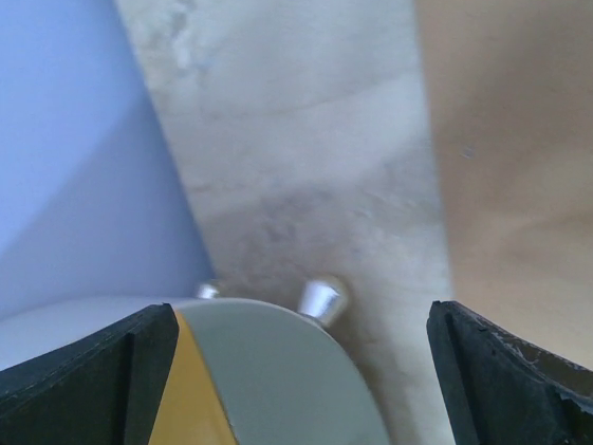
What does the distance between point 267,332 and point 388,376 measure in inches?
3.52

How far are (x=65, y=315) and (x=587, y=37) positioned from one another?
0.30 m

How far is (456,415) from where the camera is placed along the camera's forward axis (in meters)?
0.12

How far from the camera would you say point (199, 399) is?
16.7 centimetres

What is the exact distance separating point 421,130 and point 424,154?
0.01 meters

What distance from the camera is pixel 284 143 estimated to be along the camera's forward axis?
9.49 inches

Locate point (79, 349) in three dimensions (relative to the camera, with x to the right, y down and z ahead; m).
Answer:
(-0.047, 0.028, 0.101)

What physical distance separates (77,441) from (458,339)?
95mm

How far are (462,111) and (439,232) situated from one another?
0.173 ft

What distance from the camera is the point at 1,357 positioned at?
0.789 ft

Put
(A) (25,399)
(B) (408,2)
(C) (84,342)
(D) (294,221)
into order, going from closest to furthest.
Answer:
1. (A) (25,399)
2. (C) (84,342)
3. (B) (408,2)
4. (D) (294,221)

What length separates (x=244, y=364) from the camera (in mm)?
183

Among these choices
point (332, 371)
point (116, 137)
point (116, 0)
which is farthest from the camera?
point (116, 137)

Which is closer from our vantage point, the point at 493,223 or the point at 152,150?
the point at 493,223

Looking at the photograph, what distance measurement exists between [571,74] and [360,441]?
183 millimetres

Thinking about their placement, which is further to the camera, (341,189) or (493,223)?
(341,189)

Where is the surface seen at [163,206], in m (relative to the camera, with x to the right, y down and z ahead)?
(-0.099, -0.012, 0.347)

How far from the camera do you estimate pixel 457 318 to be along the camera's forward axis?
0.12 metres

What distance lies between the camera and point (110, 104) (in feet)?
1.10

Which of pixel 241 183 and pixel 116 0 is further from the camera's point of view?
pixel 116 0

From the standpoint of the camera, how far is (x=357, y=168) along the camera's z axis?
21.5cm

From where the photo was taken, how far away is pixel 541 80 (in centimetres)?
15.1

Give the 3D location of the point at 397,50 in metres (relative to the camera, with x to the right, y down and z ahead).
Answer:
(0.041, -0.070, 0.183)
